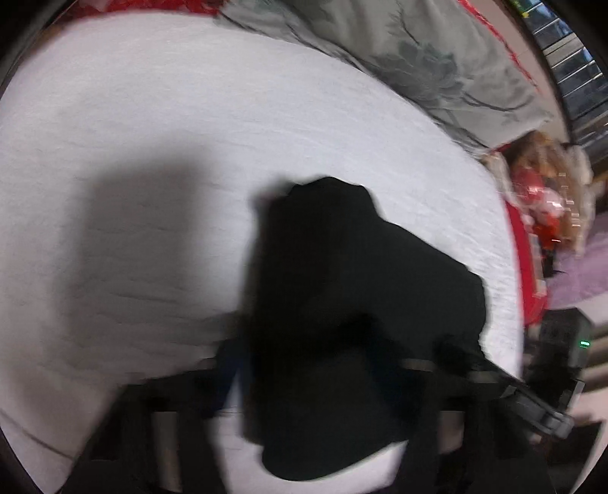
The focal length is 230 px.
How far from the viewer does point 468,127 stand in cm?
35.0

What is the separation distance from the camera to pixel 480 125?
12.95 inches

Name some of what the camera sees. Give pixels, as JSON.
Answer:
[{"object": "plush toy", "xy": [543, 205]}, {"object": "white quilted bed", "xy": [152, 152]}, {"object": "green light", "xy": [585, 344]}, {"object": "black pants", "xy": [342, 289]}, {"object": "grey floral pillow", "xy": [437, 65]}]

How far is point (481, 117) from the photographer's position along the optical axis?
1.010 ft

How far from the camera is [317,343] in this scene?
122 mm

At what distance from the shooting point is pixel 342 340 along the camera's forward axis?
12.3 cm
